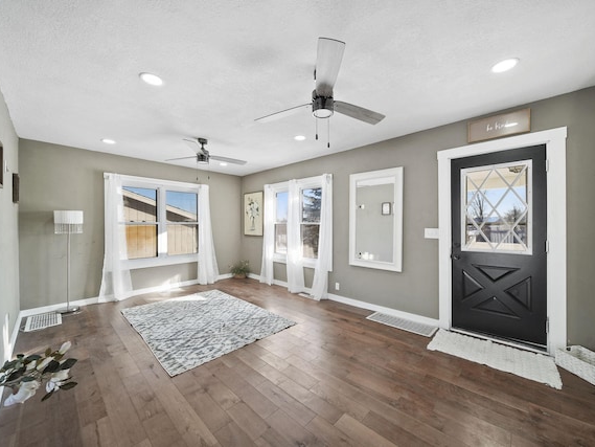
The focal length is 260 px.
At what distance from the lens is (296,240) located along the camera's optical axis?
496cm

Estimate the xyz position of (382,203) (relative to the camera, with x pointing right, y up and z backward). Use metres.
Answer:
(1.29, 0.30, -3.83)

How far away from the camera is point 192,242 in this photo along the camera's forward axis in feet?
18.7

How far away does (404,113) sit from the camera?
2.88 m

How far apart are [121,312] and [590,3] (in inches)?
220

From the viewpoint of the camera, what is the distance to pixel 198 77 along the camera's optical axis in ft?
7.36

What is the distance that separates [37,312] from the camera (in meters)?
3.86

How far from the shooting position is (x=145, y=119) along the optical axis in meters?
3.11

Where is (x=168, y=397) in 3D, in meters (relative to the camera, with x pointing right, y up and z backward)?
(-1.00, -1.36, -2.03)

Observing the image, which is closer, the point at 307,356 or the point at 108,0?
the point at 108,0

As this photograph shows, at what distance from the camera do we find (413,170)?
3.46 m

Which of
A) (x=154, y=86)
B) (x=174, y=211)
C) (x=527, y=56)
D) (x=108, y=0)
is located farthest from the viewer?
(x=174, y=211)

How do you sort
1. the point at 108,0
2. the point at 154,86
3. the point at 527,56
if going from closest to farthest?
the point at 108,0 → the point at 527,56 → the point at 154,86

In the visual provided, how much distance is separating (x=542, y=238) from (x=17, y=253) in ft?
21.1

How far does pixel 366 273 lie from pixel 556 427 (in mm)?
2487

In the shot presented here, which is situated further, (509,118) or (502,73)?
(509,118)

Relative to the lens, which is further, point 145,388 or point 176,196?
point 176,196

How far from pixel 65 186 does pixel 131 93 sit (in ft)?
8.94

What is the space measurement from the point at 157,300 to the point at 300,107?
4057 mm

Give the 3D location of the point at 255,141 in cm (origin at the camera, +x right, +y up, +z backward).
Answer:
(-63, 123, -389)

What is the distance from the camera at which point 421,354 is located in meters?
2.59

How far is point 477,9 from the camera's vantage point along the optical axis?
1.51 m

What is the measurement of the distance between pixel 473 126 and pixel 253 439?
364 centimetres
